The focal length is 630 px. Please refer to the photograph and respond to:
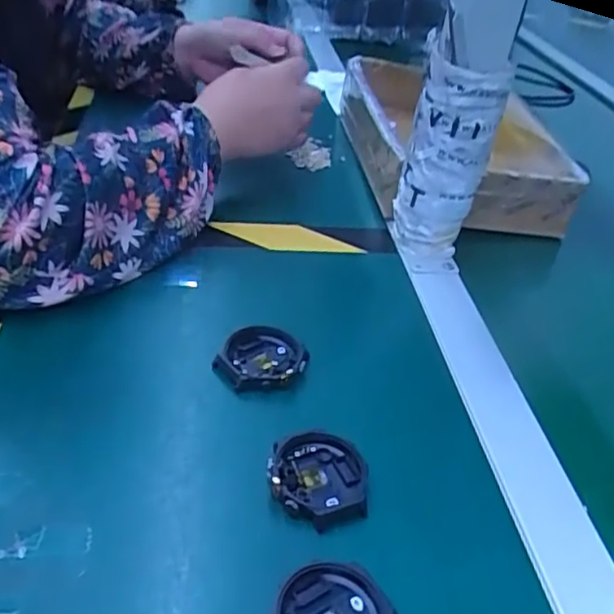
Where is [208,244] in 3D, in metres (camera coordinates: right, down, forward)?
(-0.077, -0.049, 0.494)

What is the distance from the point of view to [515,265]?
602mm

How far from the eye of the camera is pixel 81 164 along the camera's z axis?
0.40 m

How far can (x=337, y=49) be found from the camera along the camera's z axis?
104.0cm

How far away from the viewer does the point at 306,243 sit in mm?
515

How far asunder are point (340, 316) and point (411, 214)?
0.10m

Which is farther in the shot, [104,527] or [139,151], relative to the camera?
[139,151]

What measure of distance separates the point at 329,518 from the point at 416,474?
9.14 inches

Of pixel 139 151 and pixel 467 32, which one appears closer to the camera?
pixel 467 32

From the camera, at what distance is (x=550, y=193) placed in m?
0.56

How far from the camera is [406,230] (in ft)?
1.66

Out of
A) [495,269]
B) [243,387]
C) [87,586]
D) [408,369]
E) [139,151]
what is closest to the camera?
[87,586]

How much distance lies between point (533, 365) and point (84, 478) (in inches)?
19.78

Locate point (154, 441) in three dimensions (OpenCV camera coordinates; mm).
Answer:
(-81, 71, 335)

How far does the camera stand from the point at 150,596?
0.27 meters

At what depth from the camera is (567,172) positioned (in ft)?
1.85

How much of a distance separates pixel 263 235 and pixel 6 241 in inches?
8.19

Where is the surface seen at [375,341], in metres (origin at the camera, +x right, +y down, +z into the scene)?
(0.057, 0.029, 0.523)

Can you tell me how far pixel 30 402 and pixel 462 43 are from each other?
1.122 ft

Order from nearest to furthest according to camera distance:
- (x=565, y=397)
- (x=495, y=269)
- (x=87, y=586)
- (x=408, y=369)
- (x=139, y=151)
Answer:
(x=87, y=586) < (x=139, y=151) < (x=408, y=369) < (x=495, y=269) < (x=565, y=397)

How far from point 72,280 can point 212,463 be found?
161mm

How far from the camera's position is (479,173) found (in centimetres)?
47.1

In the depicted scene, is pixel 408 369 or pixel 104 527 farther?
pixel 408 369
